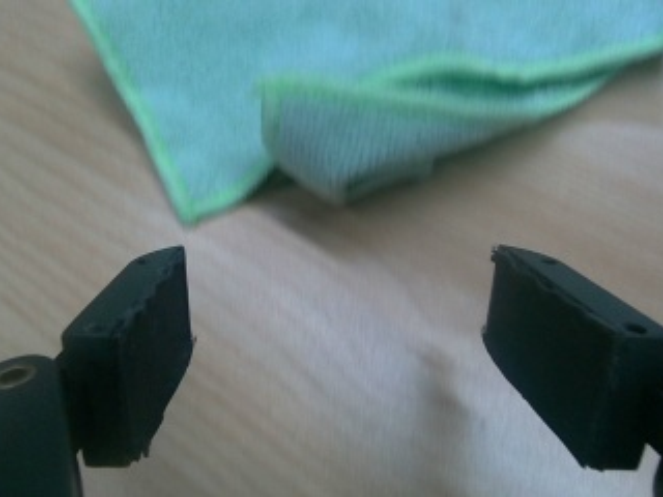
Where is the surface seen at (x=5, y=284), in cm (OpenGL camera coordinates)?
(-11.1, -1.2, -14.5)

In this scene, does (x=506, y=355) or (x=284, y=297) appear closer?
(x=506, y=355)

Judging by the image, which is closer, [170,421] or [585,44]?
[170,421]

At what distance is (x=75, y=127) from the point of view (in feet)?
0.581

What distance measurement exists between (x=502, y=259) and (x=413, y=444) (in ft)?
0.193

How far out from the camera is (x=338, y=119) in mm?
131

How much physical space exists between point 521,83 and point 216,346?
0.463 feet

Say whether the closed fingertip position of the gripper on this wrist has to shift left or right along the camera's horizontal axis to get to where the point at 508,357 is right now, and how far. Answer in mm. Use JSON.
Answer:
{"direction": "right", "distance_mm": 34}

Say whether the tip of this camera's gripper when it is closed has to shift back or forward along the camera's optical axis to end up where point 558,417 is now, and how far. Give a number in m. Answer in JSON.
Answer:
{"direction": "back", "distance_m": 0.035}

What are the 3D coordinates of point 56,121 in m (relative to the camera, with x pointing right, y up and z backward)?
(-0.114, 0.053, -0.179)

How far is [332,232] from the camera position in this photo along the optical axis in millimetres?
154

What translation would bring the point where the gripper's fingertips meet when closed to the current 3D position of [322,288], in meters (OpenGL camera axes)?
(-0.004, -0.007, -0.032)

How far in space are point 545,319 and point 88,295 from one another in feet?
0.437

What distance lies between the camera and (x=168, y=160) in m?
0.167

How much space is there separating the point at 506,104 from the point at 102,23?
0.158 metres

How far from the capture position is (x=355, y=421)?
4.95 inches

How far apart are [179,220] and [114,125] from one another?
57mm

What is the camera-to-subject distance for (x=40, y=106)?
18.3 centimetres

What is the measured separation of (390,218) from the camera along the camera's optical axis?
0.157m

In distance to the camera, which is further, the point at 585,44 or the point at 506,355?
the point at 585,44

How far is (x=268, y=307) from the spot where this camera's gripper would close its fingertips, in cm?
3.8

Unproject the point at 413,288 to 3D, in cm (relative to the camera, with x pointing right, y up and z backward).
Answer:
(2.6, -1.3, -14.5)

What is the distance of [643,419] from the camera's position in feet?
0.224

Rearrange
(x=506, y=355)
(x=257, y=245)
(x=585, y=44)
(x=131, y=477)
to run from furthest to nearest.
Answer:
(x=585, y=44)
(x=257, y=245)
(x=131, y=477)
(x=506, y=355)

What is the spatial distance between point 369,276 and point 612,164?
0.320 ft

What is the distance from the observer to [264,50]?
180 mm

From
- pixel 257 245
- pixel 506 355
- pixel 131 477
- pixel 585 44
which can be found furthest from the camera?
pixel 585 44
